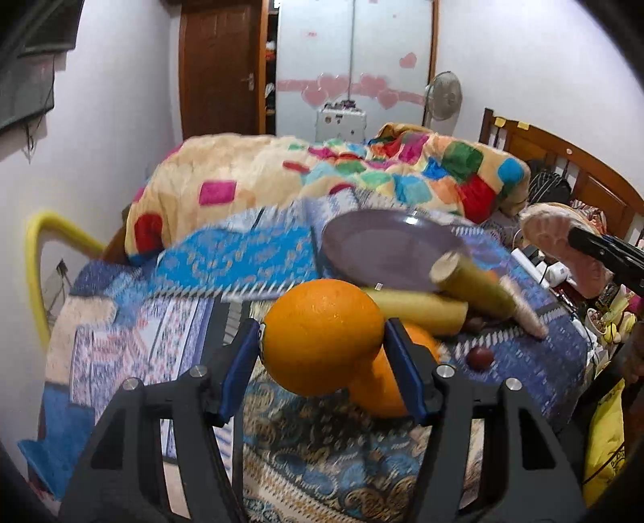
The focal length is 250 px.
[request] Judging from the image, how far is the spot at (x=410, y=225) from the spot at (x=365, y=165)?
[A] 45.1 centimetres
[B] 23.2 centimetres
[reply] A
[request] Is it the spot at (x=358, y=243) or the spot at (x=211, y=353) that's farther from the camera?
[A] the spot at (x=211, y=353)
[B] the spot at (x=358, y=243)
[reply] B
[request] I want to know how far the spot at (x=410, y=225) is from the camera.
[A] 35.8 centimetres
[B] 70.5 centimetres
[C] 18.2 centimetres
[D] 9.2 centimetres
[reply] A
[request] Estimate how far from the lens the spot at (x=387, y=129) is.
[A] 107.3 centimetres
[B] 229.3 centimetres
[C] 50.3 centimetres
[reply] A
[request] Okay, the spot at (x=365, y=165) versus the spot at (x=201, y=323): which one's closer to the camera?
[A] the spot at (x=201, y=323)
[B] the spot at (x=365, y=165)
[reply] A
[request] Taking 20 centimetres as the threshold, is the spot at (x=144, y=260) beyond it from the camera?
[A] Yes
[B] No
[reply] A
[request] Give me the direct distance from the spot at (x=201, y=323) to the spot at (x=211, y=353).
[A] 1.1 centimetres
[B] 1.7 centimetres
[C] 2.5 centimetres
[D] 3.8 centimetres
[reply] D
